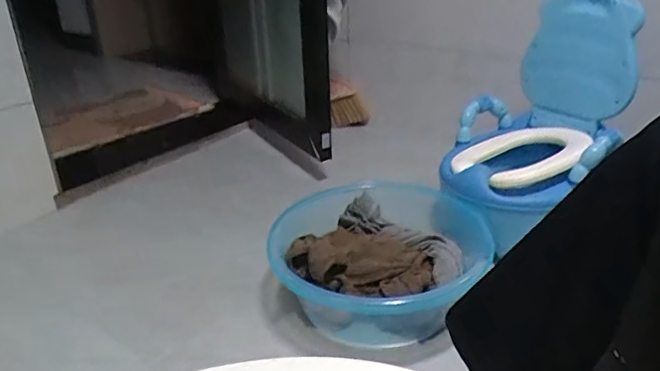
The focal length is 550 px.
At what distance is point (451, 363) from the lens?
0.856 meters

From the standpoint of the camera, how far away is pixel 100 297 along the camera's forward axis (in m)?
1.023

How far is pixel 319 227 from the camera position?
3.361 ft

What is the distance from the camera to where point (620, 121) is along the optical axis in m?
1.130

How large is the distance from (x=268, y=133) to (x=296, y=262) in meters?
0.883

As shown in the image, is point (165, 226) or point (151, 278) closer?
point (151, 278)

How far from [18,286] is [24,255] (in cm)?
6.7

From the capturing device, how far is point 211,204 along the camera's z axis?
131.1cm

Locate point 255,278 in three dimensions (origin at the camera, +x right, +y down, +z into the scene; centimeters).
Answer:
(-14.0, 17.3, 103.7)

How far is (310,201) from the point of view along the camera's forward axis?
1.041m

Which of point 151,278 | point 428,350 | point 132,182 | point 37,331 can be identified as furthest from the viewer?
point 132,182

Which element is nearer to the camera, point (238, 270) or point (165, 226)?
point (238, 270)

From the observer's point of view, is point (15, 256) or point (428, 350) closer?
point (428, 350)

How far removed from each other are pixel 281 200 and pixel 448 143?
75.9cm

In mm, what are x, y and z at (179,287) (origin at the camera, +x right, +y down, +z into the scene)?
(-287, 194, 1060)

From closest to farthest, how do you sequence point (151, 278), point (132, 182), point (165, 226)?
point (151, 278) → point (165, 226) → point (132, 182)

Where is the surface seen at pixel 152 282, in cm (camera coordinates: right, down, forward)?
(-35.0, 19.0, 109.0)

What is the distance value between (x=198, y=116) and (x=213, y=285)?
0.897 meters

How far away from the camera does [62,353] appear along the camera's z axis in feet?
2.931

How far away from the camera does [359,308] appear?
0.791m

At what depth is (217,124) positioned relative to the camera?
1846mm

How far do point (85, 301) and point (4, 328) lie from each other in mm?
149
